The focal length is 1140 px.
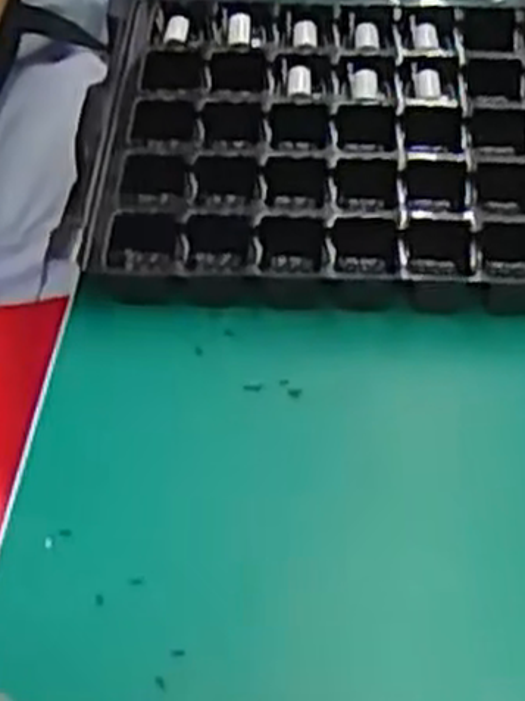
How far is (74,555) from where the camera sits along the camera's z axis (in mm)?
445

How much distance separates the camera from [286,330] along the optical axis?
1.645ft

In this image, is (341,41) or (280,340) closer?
(280,340)

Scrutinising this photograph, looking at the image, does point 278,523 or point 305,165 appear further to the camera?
point 305,165

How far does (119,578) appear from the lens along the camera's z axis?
17.15 inches

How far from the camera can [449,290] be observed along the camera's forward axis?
49.9 centimetres

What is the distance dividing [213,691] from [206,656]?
0.01 m

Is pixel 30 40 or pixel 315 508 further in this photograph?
pixel 30 40

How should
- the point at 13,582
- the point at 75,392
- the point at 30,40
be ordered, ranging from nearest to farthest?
1. the point at 13,582
2. the point at 75,392
3. the point at 30,40

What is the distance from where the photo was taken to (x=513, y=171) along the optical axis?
1.719 feet

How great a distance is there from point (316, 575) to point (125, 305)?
152 mm

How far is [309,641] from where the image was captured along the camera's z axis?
0.42 metres

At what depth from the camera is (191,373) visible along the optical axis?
0.49 m

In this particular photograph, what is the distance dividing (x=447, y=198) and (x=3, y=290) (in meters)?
0.39

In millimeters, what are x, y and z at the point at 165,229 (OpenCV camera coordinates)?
(-44, -55, 514)

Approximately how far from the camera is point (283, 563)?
438mm

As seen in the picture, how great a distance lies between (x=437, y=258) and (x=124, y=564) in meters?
0.19

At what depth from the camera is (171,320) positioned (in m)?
0.51

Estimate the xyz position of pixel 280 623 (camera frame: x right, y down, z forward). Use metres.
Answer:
(0.007, 0.099, 0.425)

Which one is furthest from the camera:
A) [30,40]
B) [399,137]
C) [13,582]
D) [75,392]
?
[30,40]

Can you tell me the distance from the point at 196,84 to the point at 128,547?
23.8 cm

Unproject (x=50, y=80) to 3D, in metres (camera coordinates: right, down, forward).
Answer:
(-0.146, -0.187, 0.785)
